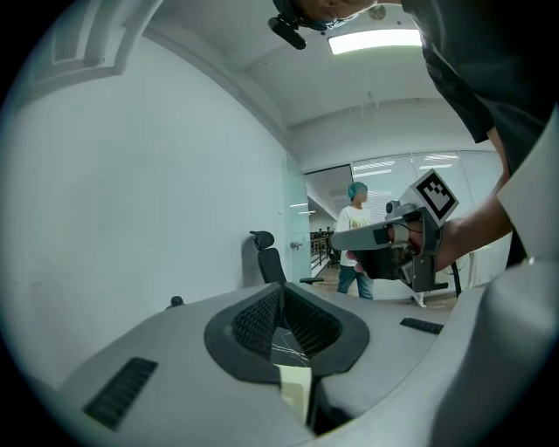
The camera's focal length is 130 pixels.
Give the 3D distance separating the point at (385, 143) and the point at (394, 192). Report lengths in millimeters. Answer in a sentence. The point at (385, 143) and the point at (394, 192) sit about 882 mm from each other.
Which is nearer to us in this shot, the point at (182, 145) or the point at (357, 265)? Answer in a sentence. Of the point at (182, 145) and the point at (357, 265), the one in front from the camera's view is the point at (357, 265).
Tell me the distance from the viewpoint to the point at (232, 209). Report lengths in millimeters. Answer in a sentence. Relative to the camera, the point at (232, 209) sits at a depth of 1050 mm.
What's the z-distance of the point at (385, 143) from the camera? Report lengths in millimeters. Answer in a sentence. The range from the camera to the point at (385, 143) is 1737 mm.
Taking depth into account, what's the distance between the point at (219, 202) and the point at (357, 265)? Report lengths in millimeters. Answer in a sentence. Going straight from the point at (219, 202) to the point at (357, 265) covers 973 mm.
